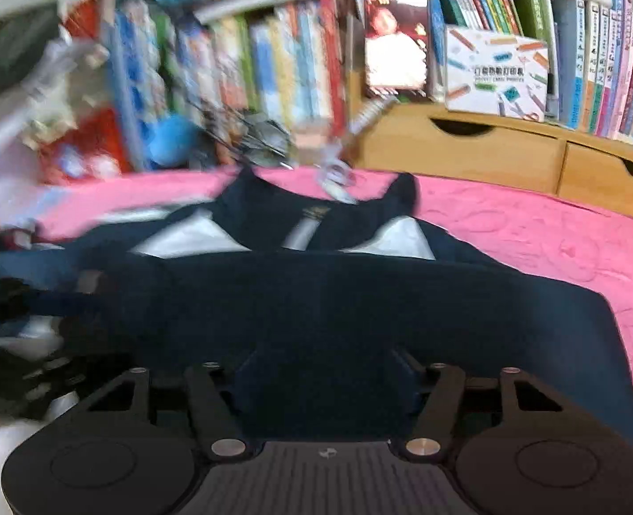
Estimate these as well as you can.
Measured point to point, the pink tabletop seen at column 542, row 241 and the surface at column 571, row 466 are 0.273 m apart.
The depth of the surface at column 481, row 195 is 0.318 m.
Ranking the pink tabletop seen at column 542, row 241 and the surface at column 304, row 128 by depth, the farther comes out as the surface at column 304, row 128.
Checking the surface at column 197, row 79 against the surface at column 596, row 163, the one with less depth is the surface at column 596, row 163.
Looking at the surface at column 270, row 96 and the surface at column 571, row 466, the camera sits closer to the surface at column 571, row 466.
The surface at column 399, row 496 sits 0.042 m from the camera.
